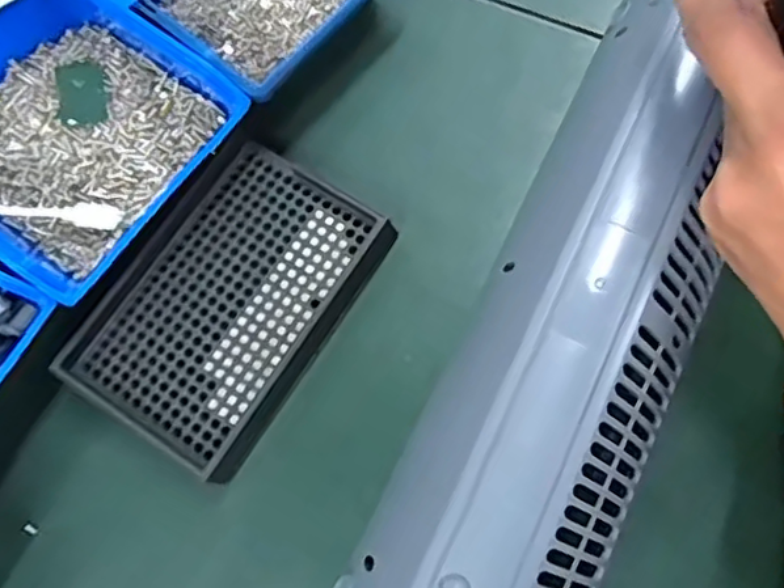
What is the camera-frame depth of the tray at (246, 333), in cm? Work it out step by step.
Edges: (313, 177), (136, 431)
Real span parallel to the image plane ≈ 14.3 cm
Span in the image = sqrt((313 - 136)^2 + (431 - 177)^2) = 310 px
Focal length ≈ 740 px
Distance = focal length * real span / span in the image = 740 * 14.3 / 310 = 34.1 cm
